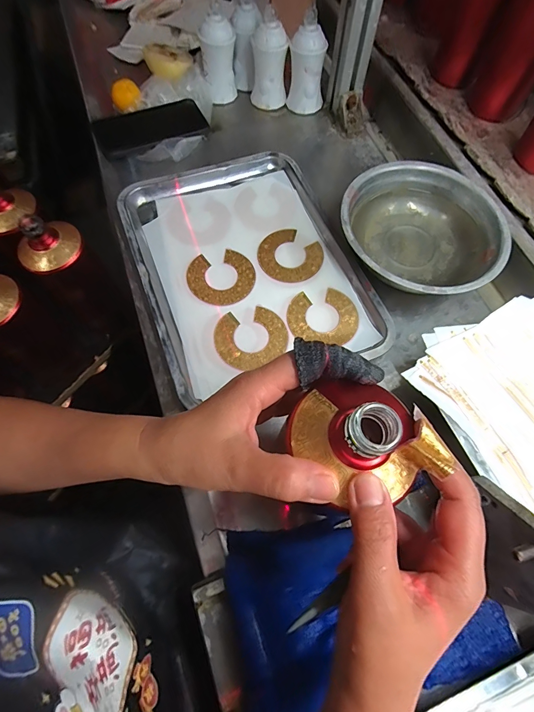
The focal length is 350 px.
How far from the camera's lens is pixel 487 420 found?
0.333 m

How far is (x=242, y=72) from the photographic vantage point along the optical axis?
581 millimetres

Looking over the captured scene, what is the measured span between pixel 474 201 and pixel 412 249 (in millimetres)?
86

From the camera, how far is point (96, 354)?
55.6 cm

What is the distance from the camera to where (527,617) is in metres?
0.312

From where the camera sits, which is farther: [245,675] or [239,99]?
[239,99]

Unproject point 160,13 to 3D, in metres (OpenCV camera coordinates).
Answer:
(-0.200, -0.645, 0.664)

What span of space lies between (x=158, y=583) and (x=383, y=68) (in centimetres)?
77.3

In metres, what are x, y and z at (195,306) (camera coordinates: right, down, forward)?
(-0.086, -0.060, 0.425)

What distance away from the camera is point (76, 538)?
0.275 metres

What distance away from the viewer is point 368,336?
41.7cm

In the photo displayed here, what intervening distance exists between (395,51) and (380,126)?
5.13 inches

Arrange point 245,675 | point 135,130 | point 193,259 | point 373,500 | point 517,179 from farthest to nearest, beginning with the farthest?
1. point 135,130
2. point 517,179
3. point 193,259
4. point 245,675
5. point 373,500

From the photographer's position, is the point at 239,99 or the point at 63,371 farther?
the point at 239,99

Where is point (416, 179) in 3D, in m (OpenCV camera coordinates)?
(0.201, -0.238, 0.475)

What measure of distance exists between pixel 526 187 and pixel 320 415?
525mm

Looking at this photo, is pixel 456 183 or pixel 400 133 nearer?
pixel 456 183

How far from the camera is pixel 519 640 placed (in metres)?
0.305

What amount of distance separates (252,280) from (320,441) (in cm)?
29.3

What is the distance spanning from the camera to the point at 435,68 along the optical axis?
0.593 m

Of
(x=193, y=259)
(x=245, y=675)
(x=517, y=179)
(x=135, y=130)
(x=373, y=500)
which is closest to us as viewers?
(x=373, y=500)

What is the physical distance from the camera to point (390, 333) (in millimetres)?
409

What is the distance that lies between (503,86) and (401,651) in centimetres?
70.4
